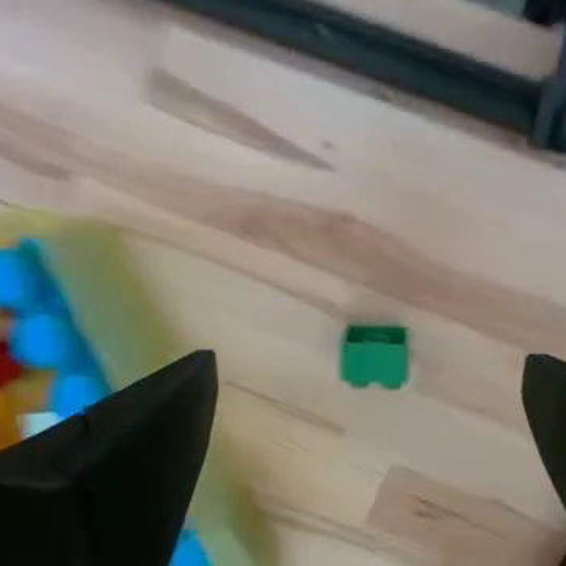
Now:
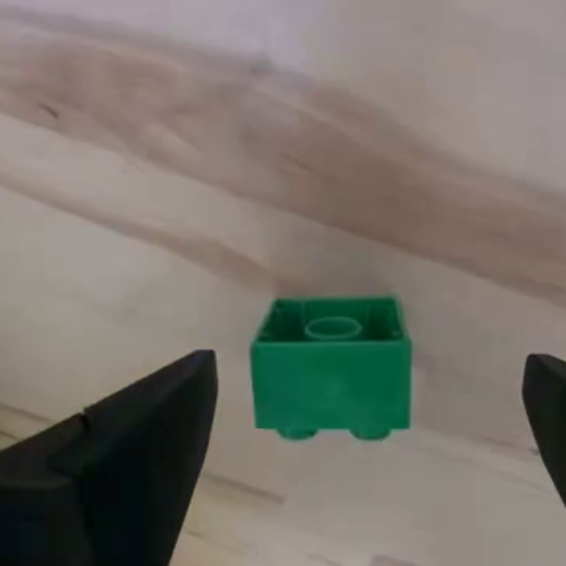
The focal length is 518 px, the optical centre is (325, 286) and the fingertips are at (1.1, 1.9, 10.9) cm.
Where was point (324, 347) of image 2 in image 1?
[370, 345]
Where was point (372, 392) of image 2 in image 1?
[390, 366]
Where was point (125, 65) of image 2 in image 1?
[285, 214]
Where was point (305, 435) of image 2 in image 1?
[363, 385]
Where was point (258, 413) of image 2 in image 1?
[341, 372]
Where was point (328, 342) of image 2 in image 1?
[372, 343]
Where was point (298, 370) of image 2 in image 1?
[358, 355]
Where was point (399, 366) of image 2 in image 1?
[402, 355]
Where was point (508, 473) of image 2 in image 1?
[467, 420]
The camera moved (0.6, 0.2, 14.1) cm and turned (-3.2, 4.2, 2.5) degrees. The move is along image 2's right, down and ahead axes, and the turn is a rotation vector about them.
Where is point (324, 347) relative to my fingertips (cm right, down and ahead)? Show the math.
Match in image 1: (370, 345)
Lens distortion: small
With the camera's turn undone = (370, 345) rotated by (3.2, -4.2, -2.5) degrees = (334, 315)
Disparity in y = 315 - 347 = -32 px
Pixels from centre = 315 - 286 = 29 px
Depth = (focal length * move down - pixels from centre * move ahead) / disparity = (518 * 0.2 - 29 * 14.1) / (-32) = (103.6 - 408.9) / (-32) = -305.3 / (-32) = 9.5 cm
Right of the camera = (x - centre x) * depth / focal length = (324 - 325) * 9.5 / 518 = 0.0 cm
Down from the camera = (y - centre y) * depth / focal length = (347 - 286) * 9.5 / 518 = 1.1 cm
From the fingertips = (right, down, depth) - fingertips = (0.0, 1.1, 9.5) - (1.1, 1.9, 10.9) = (-1.1, -0.8, -1.4) cm
Between the fingers? maybe
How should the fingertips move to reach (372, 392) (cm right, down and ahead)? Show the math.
Match in image 1: (390, 366)
Lens distortion: small
With the camera's turn undone = (390, 366) rotated by (3.2, -4.2, -2.5) degrees = (354, 334)
Disparity in y = 334 - 392 = -58 px
Pixels from centre = 334 - 286 = 48 px
Depth = (focal length * move down - pixels from centre * move ahead) / disparity = (518 * 0.2 - 48 * 14.1) / (-58) = (103.6 - 676.8) / (-58) = -573.2 / (-58) = 9.9 cm
Right of the camera = (x - centre x) * depth / focal length = (372 - 325) * 9.9 / 518 = 0.9 cm
Down from the camera = (y - centre y) * depth / focal length = (392 - 286) * 9.9 / 518 = 2.0 cm
From the fingertips = (right, down, depth) - fingertips = (0.9, 2.0, 9.9) - (1.1, 1.9, 10.9) = (-0.2, 0.1, -1.0) cm
Between the fingers? yes
